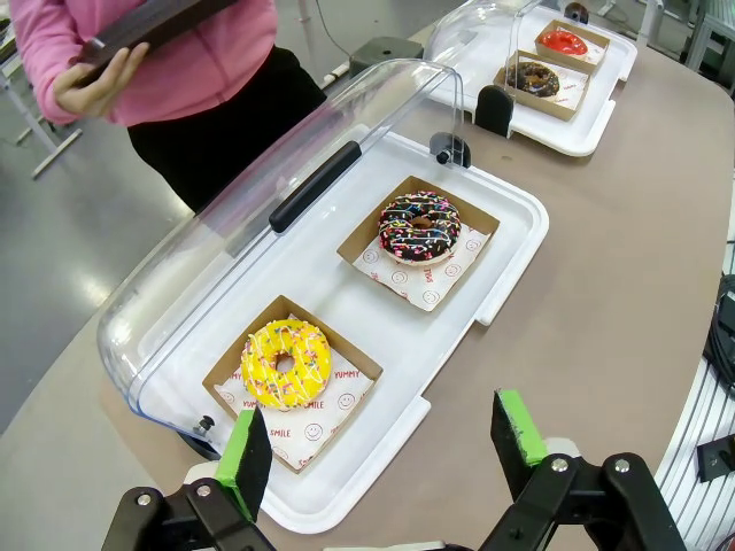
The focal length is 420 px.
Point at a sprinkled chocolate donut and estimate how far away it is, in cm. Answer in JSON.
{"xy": [419, 226], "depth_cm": 45.6}
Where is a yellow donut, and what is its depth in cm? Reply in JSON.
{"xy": [296, 339], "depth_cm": 40.9}
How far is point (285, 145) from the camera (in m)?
0.330
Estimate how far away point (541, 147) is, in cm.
55.0
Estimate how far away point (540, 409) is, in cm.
38.4
